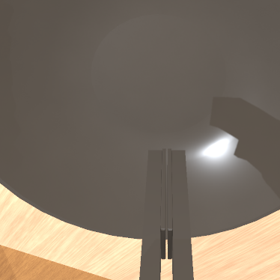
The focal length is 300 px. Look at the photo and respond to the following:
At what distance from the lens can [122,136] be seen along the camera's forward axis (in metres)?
0.190

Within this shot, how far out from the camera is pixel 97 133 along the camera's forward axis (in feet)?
0.610

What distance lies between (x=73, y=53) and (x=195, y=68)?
63mm

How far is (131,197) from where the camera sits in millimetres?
194

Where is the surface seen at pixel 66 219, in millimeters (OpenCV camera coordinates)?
(-42, 46, 178)

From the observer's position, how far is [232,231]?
264 mm

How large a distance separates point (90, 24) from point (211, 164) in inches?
4.20

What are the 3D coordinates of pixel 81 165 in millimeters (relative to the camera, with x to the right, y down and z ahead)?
(-35, 16, 186)

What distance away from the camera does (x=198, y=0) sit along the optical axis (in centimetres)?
13.2

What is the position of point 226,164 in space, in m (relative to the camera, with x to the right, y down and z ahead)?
(0.054, 0.015, 0.182)

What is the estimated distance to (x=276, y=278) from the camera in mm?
323

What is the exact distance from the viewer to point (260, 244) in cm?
27.6

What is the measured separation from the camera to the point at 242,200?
0.175 meters

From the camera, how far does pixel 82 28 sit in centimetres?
14.5
